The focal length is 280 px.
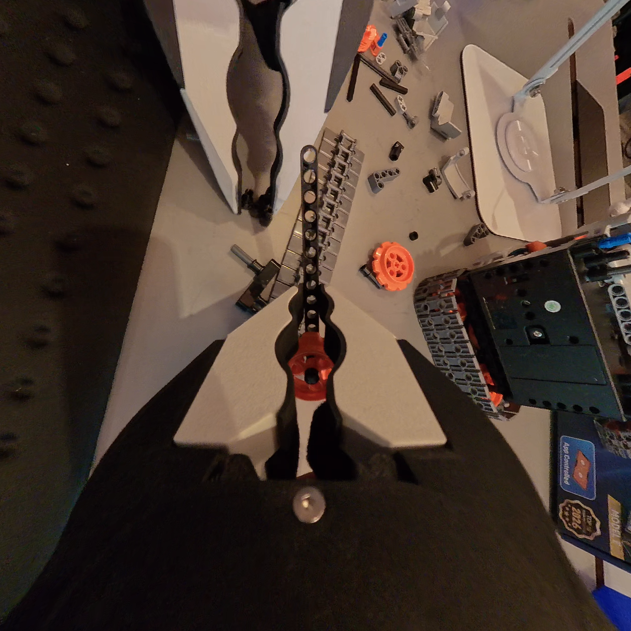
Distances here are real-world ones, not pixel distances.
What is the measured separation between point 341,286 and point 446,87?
26.4 centimetres

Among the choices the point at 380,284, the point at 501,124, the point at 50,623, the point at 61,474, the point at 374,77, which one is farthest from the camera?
the point at 501,124

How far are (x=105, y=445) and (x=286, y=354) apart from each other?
0.367 feet

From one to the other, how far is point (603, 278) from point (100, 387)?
0.264 metres

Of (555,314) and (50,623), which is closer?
(50,623)

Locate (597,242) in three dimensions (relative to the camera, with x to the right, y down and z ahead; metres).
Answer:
(0.148, -0.038, 0.147)

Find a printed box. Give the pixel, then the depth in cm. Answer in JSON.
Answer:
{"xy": [596, 501], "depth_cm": 26.6}

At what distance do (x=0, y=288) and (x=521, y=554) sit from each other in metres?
0.181

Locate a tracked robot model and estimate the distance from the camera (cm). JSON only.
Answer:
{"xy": [517, 340], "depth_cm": 19.1}

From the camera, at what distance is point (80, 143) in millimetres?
128

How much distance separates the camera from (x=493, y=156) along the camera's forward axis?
0.313 m

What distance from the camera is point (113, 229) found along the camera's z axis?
13.2 centimetres

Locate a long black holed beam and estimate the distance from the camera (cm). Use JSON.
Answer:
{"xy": [309, 205], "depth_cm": 12.5}

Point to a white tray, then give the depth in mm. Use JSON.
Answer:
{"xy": [500, 144], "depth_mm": 315}

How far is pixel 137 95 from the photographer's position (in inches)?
5.57

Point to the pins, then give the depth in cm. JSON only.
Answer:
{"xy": [257, 202], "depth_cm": 18.3}

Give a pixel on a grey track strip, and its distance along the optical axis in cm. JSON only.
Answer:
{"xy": [335, 205], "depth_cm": 20.6}

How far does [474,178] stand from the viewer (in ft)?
0.982

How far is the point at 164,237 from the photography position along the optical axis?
0.159 m

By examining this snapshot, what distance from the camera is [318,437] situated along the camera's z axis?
0.184 meters

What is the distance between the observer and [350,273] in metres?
0.214

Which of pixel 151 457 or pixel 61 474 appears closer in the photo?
pixel 151 457

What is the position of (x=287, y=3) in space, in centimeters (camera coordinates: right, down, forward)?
(-1.2, -13.8, 12.1)
